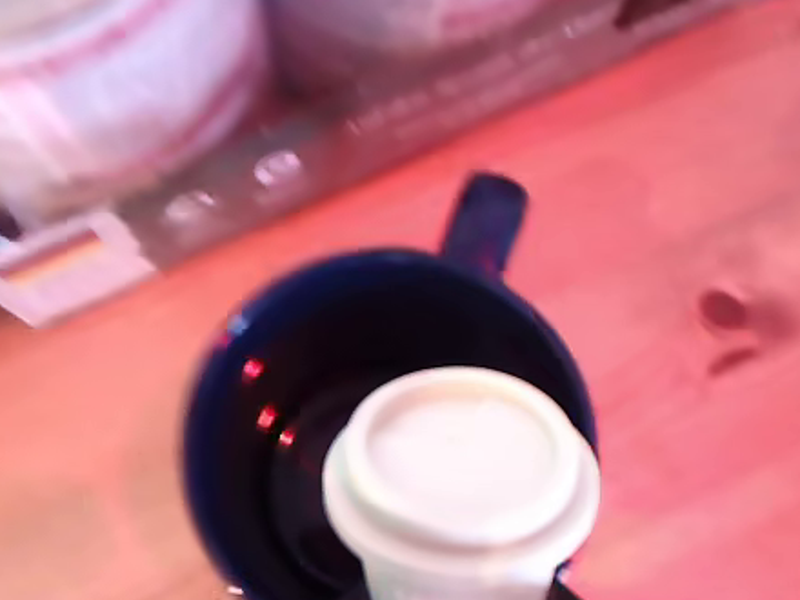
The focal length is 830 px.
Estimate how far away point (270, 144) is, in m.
0.20
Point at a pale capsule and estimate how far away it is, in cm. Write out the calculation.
Position in the image: (460, 526)
Edge pixels: (324, 466), (553, 579)
Span in pixels = sqrt((553 - 324)^2 + (579 - 466)^2) = 255 px
True span ≈ 3.1 cm
Depth = focal length * true span / span in pixels = 830 * 3.1 / 255 = 10.1 cm
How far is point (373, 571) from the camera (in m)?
0.10
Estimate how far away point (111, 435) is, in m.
0.24
